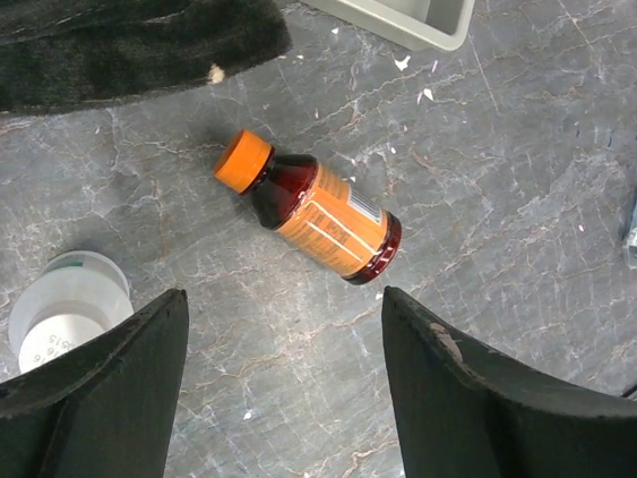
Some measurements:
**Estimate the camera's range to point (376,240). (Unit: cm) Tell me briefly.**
Point (376,240) appears at a camera distance of 25.2 centimeters.

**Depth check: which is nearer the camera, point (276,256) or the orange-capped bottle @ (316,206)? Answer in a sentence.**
In the comparison between point (276,256) and the orange-capped bottle @ (316,206), the closer to the camera is the orange-capped bottle @ (316,206).

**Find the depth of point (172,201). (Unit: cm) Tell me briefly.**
The depth of point (172,201) is 25.5 centimeters.

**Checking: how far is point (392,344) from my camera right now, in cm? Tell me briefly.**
The camera sees point (392,344) at a depth of 13.4 centimeters.

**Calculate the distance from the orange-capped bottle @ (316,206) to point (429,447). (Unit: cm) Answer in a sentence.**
Going straight from the orange-capped bottle @ (316,206) to point (429,447) covers 15.2 centimeters.

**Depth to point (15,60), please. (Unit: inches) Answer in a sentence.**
Relative to the camera, point (15,60) sits at a depth of 8.4 inches.

